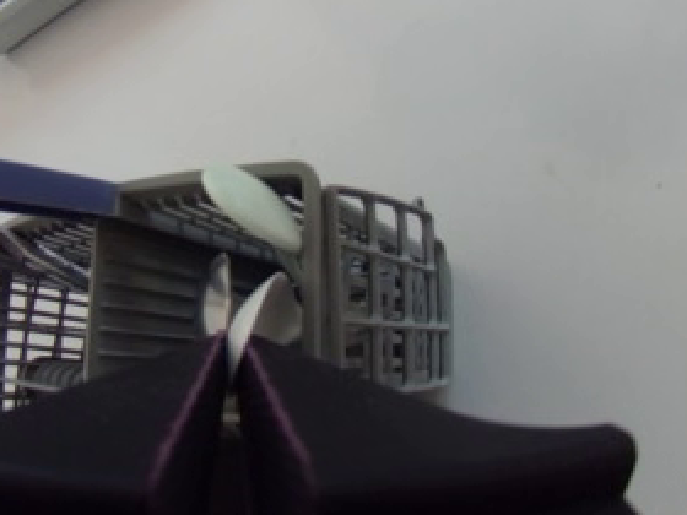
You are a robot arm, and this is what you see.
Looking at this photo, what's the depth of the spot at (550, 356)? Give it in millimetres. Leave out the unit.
201
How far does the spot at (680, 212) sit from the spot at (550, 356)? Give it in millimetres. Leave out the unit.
74
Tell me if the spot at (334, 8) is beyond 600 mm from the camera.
No
